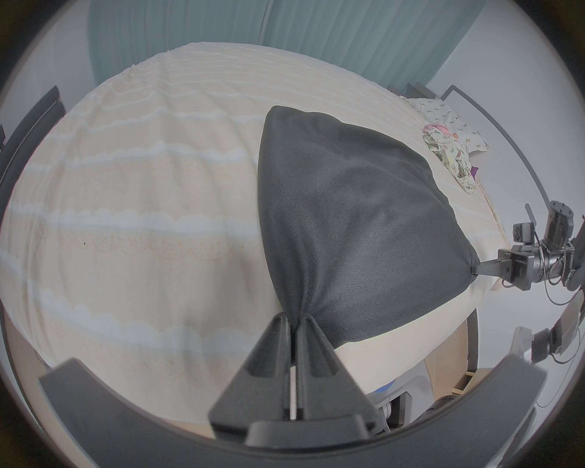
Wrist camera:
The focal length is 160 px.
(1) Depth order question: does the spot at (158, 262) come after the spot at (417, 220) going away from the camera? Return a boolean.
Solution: false
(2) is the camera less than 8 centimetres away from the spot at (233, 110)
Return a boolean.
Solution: false
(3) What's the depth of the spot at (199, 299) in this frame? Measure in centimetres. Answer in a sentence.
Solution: The range from the camera to the spot at (199, 299) is 8.4 centimetres.
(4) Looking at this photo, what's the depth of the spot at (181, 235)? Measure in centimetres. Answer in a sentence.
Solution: From the look of it, the spot at (181, 235) is 9.5 centimetres from the camera.
